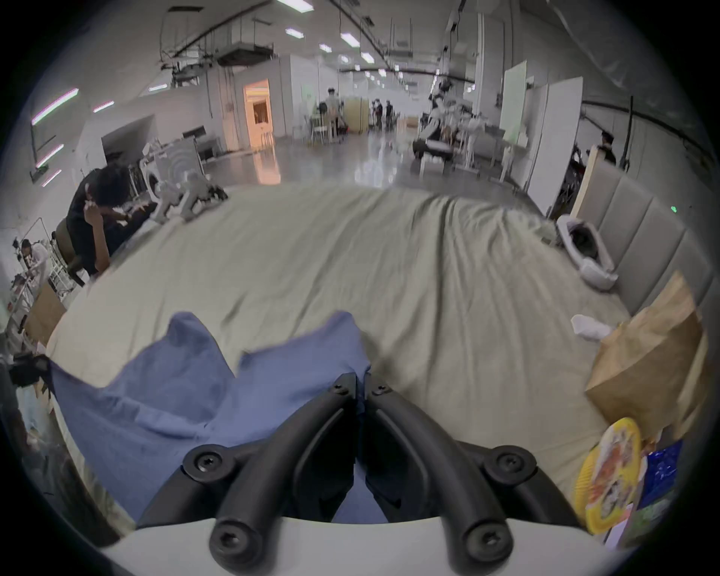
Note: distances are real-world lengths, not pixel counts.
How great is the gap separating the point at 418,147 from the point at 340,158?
54.89 inches

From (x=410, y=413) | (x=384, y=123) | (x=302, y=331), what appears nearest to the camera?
(x=410, y=413)

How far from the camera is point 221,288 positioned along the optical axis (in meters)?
0.362

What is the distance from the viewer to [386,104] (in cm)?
447.9

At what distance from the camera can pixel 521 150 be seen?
2.290 m

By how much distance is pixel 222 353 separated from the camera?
0.269 metres

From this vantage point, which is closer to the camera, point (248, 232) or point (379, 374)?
point (379, 374)

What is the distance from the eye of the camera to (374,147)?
4.076m

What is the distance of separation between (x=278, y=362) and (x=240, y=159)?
19.750 feet

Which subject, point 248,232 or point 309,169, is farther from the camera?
point 309,169

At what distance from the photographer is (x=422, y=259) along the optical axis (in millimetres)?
416

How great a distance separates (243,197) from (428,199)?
0.691 meters

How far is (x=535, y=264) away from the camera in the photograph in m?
0.415

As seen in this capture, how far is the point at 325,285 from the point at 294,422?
310mm

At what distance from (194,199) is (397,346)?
0.890m

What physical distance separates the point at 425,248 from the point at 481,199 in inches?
88.25

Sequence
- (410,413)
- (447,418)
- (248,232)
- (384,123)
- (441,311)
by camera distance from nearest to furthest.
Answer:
(410,413) → (447,418) → (441,311) → (248,232) → (384,123)

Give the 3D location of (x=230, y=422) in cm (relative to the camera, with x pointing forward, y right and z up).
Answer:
(18.8, -15.1, -15.6)

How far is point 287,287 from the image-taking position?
363 mm

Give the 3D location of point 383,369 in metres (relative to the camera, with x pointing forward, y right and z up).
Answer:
(0.263, 0.030, -0.105)

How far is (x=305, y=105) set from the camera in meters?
4.689

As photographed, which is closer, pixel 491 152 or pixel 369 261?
pixel 369 261

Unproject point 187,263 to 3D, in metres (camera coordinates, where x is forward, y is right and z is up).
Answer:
(0.423, -0.437, 0.065)
